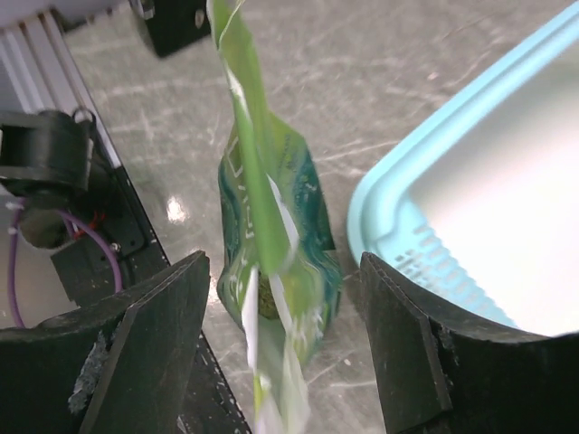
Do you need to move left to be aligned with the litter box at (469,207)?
Nope.
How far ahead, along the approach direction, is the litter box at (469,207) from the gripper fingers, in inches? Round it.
9 inches.
